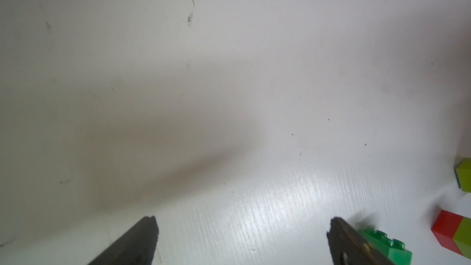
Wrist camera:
(1) Say the move that gets the fingers lined up with the green brick @ <388, 248>. No need to be exact.
Solution: right by 5 inches, then down by 3 inches
